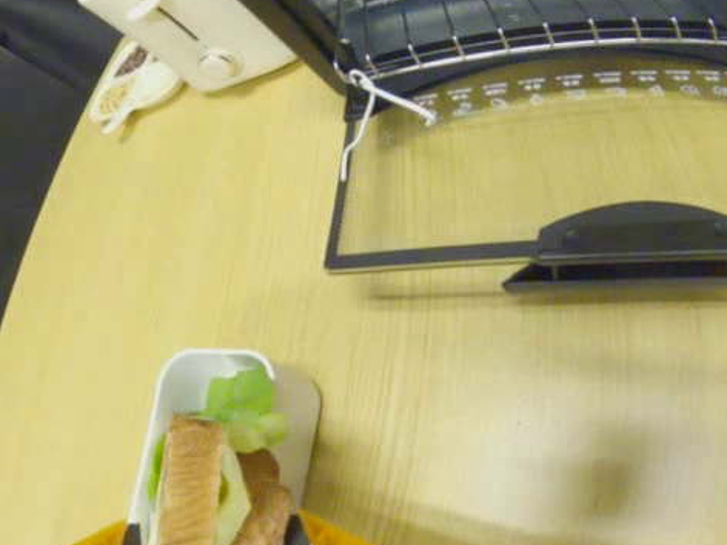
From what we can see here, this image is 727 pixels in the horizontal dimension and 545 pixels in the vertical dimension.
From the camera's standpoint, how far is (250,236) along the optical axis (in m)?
0.321

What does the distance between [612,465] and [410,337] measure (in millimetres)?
118

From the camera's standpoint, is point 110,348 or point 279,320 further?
point 110,348

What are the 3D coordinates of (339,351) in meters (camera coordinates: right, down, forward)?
(-0.012, 0.046, 0.253)

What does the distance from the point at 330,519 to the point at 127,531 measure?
4.59 inches

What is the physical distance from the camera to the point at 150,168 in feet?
1.366

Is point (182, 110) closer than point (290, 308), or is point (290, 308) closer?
point (290, 308)

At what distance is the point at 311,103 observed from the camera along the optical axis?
0.359m

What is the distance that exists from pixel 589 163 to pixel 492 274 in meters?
0.092

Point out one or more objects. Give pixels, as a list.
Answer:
- white dish (185,384)

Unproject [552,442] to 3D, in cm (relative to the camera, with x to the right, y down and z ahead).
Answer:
(8.4, 7.5, 19.1)

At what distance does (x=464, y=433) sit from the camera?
207mm

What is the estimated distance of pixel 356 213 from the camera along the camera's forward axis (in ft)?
0.959

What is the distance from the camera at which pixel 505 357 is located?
218 millimetres

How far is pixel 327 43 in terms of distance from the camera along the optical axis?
0.837ft

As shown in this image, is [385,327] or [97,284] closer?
[385,327]

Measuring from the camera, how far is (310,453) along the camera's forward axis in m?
0.227

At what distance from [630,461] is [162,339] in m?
0.282
